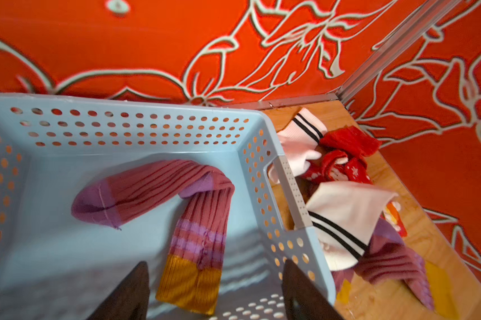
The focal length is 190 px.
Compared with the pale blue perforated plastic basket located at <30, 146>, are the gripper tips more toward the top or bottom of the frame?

Bottom.

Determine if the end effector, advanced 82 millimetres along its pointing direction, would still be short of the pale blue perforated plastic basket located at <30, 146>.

Yes.

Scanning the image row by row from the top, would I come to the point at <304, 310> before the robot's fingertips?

No.

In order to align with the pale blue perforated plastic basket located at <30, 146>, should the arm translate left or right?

Left.

